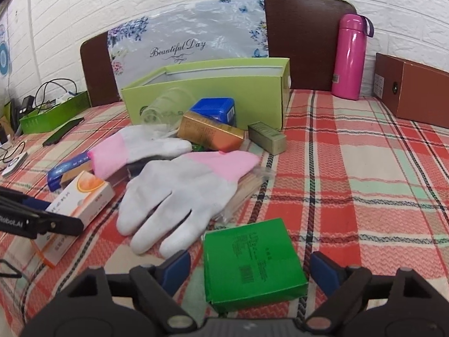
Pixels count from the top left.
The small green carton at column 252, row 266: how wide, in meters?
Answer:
0.056 meters
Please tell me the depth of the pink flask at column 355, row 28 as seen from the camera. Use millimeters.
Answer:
360 millimeters
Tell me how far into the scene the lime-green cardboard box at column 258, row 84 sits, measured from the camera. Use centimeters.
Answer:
30.1 centimeters
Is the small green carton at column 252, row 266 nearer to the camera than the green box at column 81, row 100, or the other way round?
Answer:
the small green carton
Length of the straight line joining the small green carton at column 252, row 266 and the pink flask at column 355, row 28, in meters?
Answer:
0.498 meters
